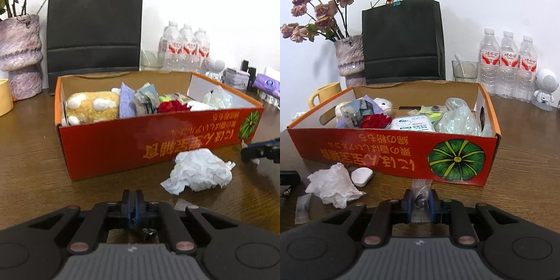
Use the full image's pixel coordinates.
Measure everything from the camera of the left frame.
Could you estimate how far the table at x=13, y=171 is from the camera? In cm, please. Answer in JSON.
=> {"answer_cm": 19.2}
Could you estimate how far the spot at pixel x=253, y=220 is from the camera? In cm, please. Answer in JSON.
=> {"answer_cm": 15.4}
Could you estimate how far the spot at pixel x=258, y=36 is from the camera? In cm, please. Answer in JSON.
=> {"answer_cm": 66.7}
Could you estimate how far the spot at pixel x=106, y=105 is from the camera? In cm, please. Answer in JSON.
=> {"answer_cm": 25.1}
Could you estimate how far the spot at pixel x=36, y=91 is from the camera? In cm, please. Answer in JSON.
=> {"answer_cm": 44.4}
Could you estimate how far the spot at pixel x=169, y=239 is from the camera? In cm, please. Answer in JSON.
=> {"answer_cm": 6.2}
